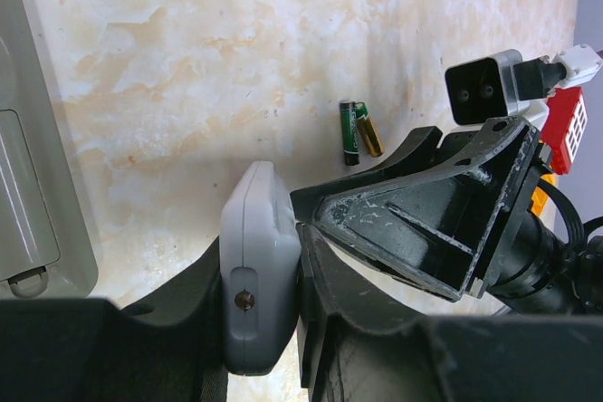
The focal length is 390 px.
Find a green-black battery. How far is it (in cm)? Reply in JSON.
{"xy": [347, 105], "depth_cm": 25.9}
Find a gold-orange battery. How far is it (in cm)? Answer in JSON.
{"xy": [366, 128], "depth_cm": 27.3}
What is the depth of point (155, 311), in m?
0.073
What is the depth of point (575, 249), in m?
0.228
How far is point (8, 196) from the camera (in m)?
0.130
